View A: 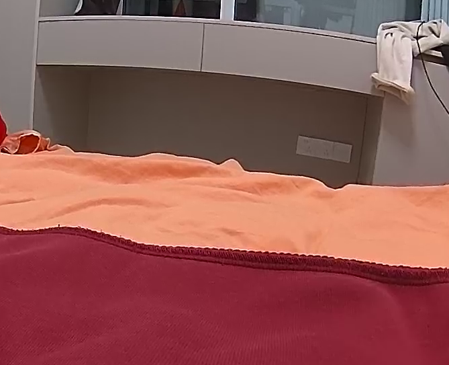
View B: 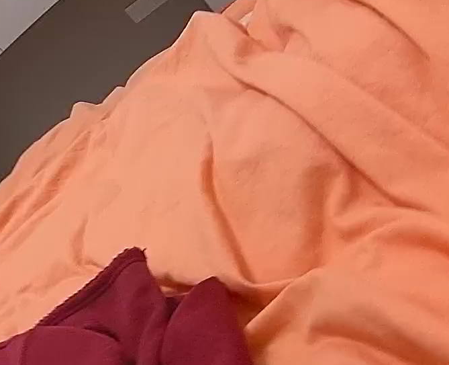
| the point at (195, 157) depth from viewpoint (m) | 0.36 |
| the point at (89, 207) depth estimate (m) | 0.48 |
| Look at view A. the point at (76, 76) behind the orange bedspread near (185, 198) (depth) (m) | 1.78 |
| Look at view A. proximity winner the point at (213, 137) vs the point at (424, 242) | point at (424, 242) |
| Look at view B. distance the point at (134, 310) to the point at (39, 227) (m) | 0.30 |
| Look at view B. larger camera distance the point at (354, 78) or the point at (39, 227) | point at (39, 227) |
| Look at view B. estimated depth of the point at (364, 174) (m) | 0.27 |
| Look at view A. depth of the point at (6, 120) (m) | 1.98 |
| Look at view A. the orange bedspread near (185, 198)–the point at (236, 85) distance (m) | 1.90 |
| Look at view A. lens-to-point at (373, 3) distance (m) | 2.45 |
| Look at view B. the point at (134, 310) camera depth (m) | 0.27 |
